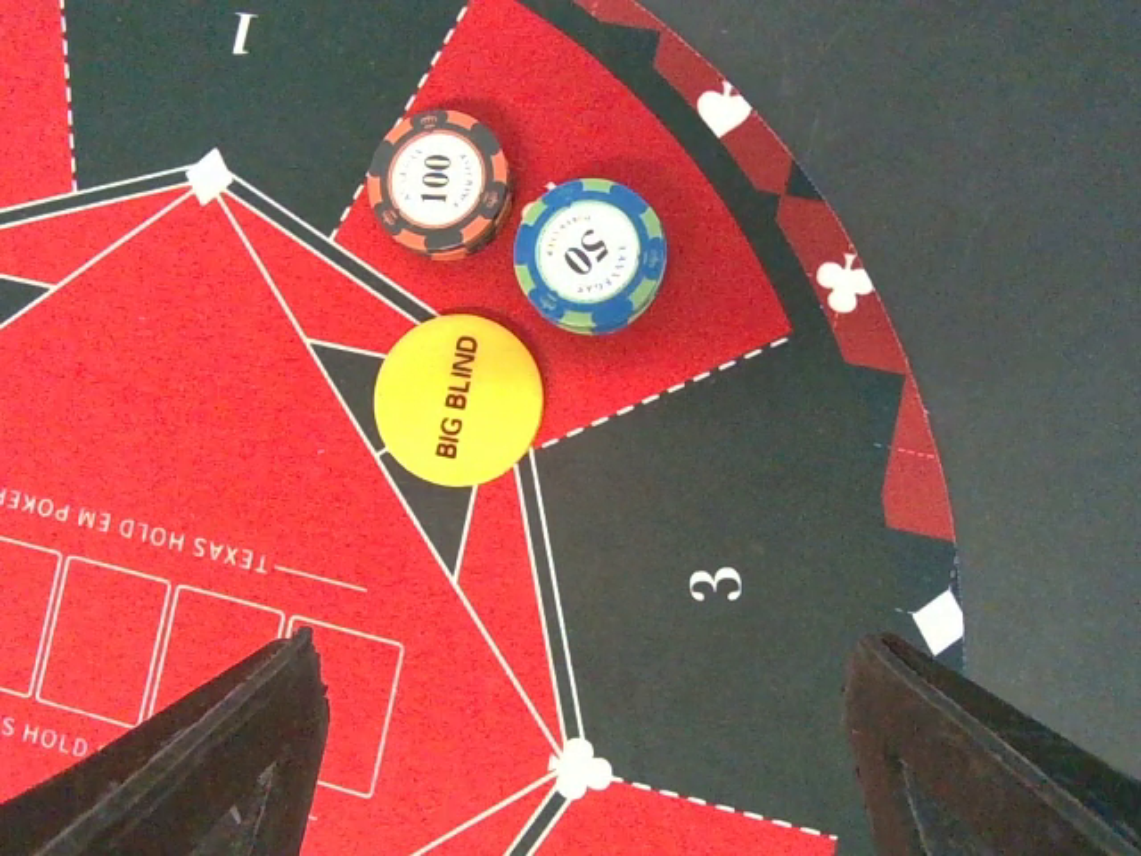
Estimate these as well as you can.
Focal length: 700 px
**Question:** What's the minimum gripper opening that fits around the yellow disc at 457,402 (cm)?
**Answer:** 4.8 centimeters

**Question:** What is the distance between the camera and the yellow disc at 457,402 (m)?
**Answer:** 0.195 meters

